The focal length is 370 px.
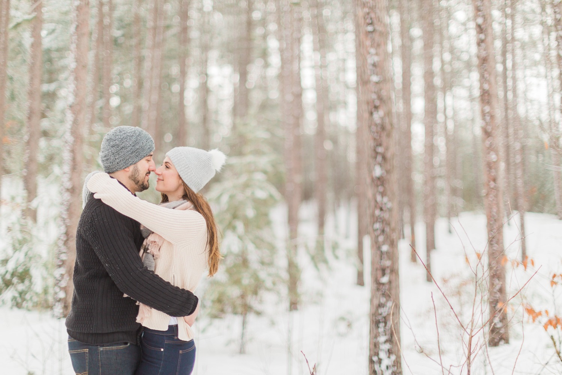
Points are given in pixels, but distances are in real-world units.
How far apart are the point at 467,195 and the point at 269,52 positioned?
14.8 meters

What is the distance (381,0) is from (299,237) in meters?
5.73

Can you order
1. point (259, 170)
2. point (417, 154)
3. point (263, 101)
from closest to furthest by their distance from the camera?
point (259, 170), point (263, 101), point (417, 154)

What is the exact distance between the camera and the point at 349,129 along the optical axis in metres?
32.7

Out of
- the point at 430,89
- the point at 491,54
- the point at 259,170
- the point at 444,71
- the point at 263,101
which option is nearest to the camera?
the point at 491,54

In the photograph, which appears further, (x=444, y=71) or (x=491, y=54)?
(x=444, y=71)

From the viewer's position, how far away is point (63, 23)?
9.50 meters

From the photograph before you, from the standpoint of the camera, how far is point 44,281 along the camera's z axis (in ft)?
20.1

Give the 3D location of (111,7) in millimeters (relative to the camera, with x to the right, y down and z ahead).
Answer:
(-4978, -5275, 11008)

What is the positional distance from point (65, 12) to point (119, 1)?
541cm

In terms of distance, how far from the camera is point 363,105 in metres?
4.44

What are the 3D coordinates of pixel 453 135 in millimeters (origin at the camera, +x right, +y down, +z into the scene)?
(8892, -2649, 19281)

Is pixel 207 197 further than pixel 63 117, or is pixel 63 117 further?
pixel 63 117

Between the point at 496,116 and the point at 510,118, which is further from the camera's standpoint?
the point at 510,118

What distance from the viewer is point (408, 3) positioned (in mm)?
14203

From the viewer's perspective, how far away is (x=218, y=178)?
15547 mm

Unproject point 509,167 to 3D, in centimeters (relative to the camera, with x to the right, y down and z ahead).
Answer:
(733, -66, 1204)

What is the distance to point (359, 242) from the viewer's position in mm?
12320

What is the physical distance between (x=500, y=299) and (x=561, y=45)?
3.78 m

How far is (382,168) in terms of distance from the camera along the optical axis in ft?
14.1

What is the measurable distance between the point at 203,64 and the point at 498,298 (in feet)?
49.1

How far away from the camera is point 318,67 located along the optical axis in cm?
1477

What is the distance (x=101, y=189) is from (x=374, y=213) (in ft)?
10.3
